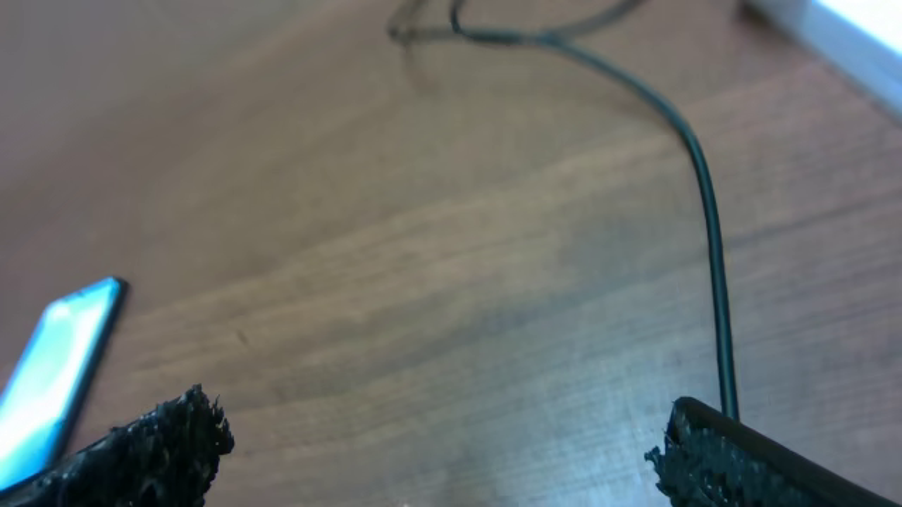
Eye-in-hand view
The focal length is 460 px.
Camera view: the phone left or right of the gripper? left
How deep is the phone relative to the fingertips, in the gripper's pointing direction (centimeters)? Number only. 14.6
